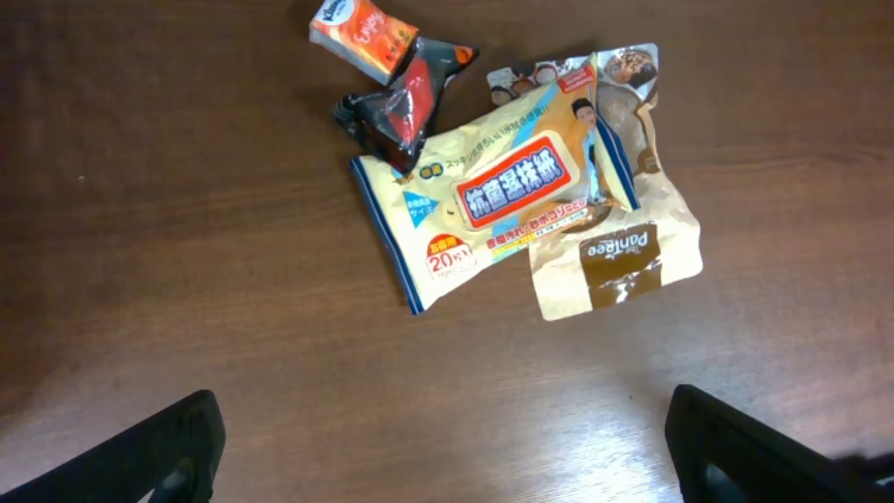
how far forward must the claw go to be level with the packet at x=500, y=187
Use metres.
0.272 m or so.
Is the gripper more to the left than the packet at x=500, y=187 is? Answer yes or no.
yes
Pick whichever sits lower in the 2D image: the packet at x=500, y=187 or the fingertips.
The fingertips are lower in the 2D image.
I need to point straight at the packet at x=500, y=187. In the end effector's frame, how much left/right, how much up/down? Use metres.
You'd move 0.042 m right and 0.040 m down.
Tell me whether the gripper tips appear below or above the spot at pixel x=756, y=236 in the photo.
The gripper tips appear below the spot at pixel x=756, y=236 in the photo.
